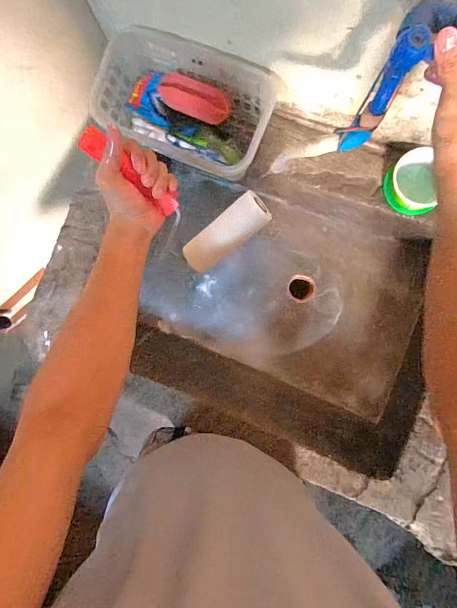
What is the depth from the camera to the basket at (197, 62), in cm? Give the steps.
Edges: (99, 66), (265, 131)
Real size across the line of sight ~ 30.4 cm
Size in the image = sqrt((265 - 99)**2 + (131 - 66)**2) = 178 px
Focal length ~ 340 px
Depth = focal length * real size / size in the image = 340 * 30.4 / 178 = 58.1 cm
